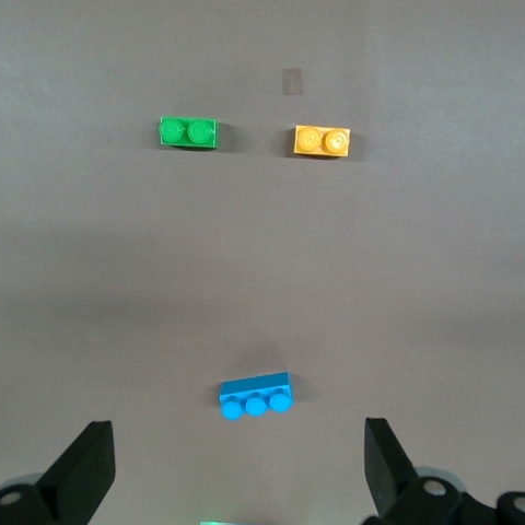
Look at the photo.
**Question:** What planar nudge makes the fingers point straight at the green brick at pixel (183, 131)? In centimeters, please. Use signs: + is left and down.
**Answer:** (8.6, -18.6)

**Question:** With 60cm more along my pointing direction, would I still be short of the green brick at pixel (183, 131)?
**Answer:** No.

**Question:** How far does the TCP still need to travel forward to reach the level of the block at pixel (254, 396)? In centimeters, please.
**Answer:** 38.0

